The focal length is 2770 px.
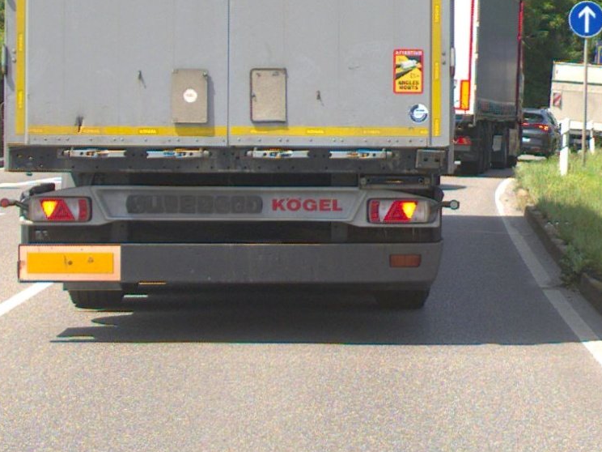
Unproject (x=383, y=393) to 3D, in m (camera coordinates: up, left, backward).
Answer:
(-0.80, -0.40, -13.47)

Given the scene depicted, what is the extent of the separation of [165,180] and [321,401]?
4.83 metres

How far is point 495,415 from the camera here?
12.7 meters

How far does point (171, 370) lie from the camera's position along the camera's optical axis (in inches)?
574

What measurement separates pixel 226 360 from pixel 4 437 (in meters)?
3.42

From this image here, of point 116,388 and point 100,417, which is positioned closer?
point 100,417

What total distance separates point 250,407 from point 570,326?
4.87 metres

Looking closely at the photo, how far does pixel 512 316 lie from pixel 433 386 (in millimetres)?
4199

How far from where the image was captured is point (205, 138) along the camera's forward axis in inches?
609

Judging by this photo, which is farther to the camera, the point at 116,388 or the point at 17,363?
the point at 17,363

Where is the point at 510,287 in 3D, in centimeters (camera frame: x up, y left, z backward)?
(-45, -155, -2050)

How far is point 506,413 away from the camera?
12.6 m

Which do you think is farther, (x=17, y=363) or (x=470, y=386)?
(x=17, y=363)

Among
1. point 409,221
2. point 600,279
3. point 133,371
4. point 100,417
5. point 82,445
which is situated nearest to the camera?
point 82,445

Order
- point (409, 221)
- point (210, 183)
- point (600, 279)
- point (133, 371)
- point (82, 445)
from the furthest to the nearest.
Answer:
point (600, 279) → point (210, 183) → point (409, 221) → point (133, 371) → point (82, 445)

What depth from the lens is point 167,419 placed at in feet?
40.8

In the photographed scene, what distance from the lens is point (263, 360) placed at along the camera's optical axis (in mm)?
15014

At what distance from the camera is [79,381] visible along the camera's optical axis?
45.8 ft

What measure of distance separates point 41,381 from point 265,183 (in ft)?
17.3

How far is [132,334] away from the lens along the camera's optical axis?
52.1ft

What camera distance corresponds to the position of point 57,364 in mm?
15018

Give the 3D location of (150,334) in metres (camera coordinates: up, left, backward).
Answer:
(-0.62, 0.86, -16.02)

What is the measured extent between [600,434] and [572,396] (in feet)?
4.79
